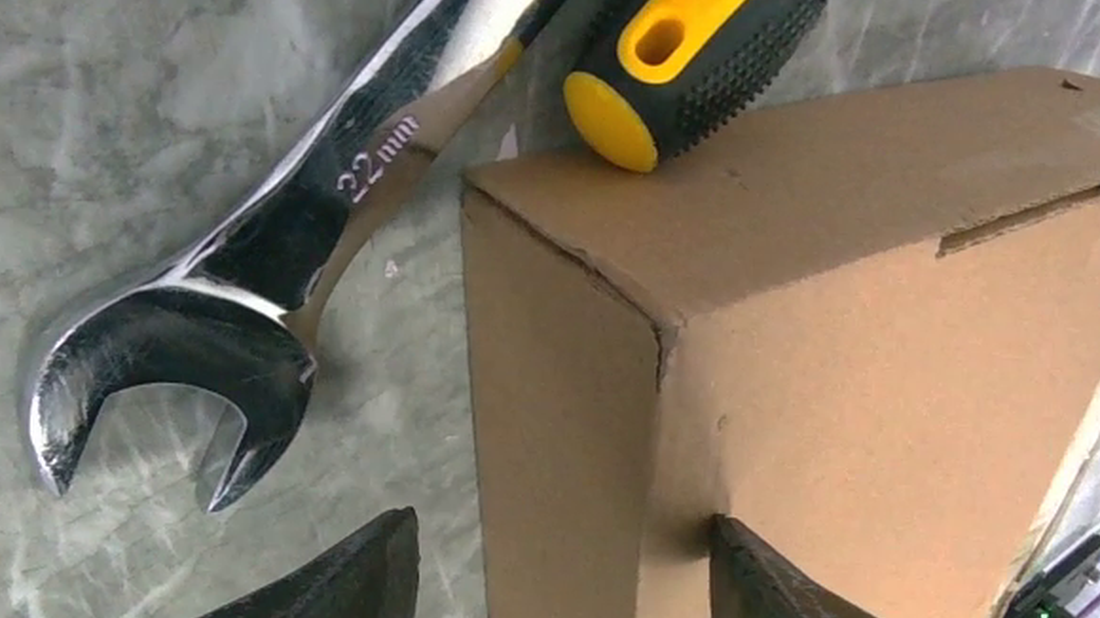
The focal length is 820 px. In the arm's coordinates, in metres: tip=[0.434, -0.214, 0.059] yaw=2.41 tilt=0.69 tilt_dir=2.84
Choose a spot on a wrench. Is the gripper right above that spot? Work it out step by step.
Wrench: at (203, 323)
Spot straight below the gripper: (561, 529)
Error right in the picture ≈ -0.043 m
Error up in the picture ≈ 0.041 m
Picture right, in the arm's axes = (cos(yaw), sin(yaw)) = (cos(2.41), sin(2.41)) = (-0.744, 0.668)
Picture up, in the arm's axes = (-sin(yaw), cos(yaw)) = (-0.668, -0.744)
Move = error right · picture right + error up · picture up = -0.043 · (-0.744, 0.668) + 0.041 · (-0.668, -0.744) = (0.005, -0.059) m
Target = tip + move = (0.434, -0.214) + (0.005, -0.059) = (0.439, -0.273) m
Length of the move = √(0.005² + (-0.059)²) = 0.059 m
Lined up (within 0.02 m)? 0.059 ≥ 0.02, so no
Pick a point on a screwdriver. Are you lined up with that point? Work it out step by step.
Screwdriver: at (695, 38)
Spot straight below the gripper: (561, 529)
Error right in the picture ≈ 0.035 m
Error up in the picture ≈ 0.077 m
Picture right, in the arm's axes = (cos(yaw), sin(yaw)) = (cos(2.41), sin(2.41)) = (-0.744, 0.668)
Picture up, in the arm's axes = (-sin(yaw), cos(yaw)) = (-0.668, -0.744)
Move = error right · picture right + error up · picture up = 0.035 · (-0.744, 0.668) + 0.077 · (-0.668, -0.744) = (-0.077, -0.034) m
Target = tip + move = (0.434, -0.214) + (-0.077, -0.034) = (0.357, -0.248) m
Length of the move = √((-0.077)² + (-0.034)²) = 0.084 m
Lined up (within 0.02 m)? 0.084 ≥ 0.02, so no
